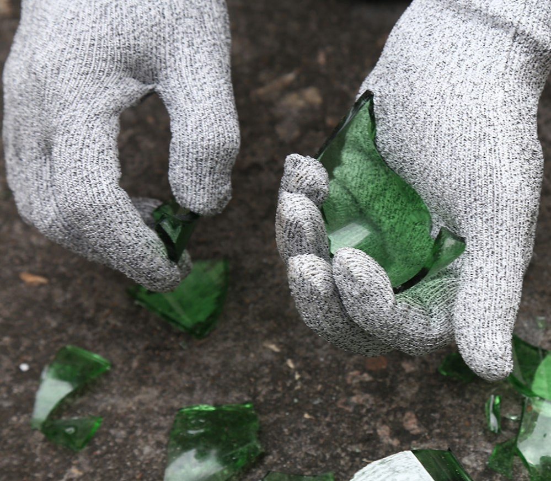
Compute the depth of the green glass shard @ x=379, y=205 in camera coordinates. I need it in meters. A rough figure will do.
0.46
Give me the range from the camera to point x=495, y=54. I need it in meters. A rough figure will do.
0.45
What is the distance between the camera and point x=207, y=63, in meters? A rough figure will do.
0.47
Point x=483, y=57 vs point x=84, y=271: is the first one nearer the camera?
Yep
